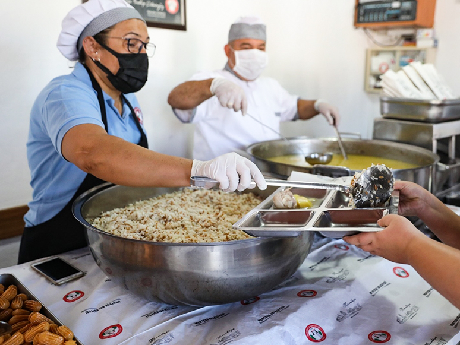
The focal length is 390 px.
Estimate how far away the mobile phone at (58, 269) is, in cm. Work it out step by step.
Edges: (31, 265), (85, 273)
Actual size across the line of sight: about 16.5 cm
Size in the image = sqrt((85 - 31)^2 + (273 - 265)^2) = 55 px
Distance = focal length * actual size / size in the image = 390 * 16.5 / 55 = 117.0 cm
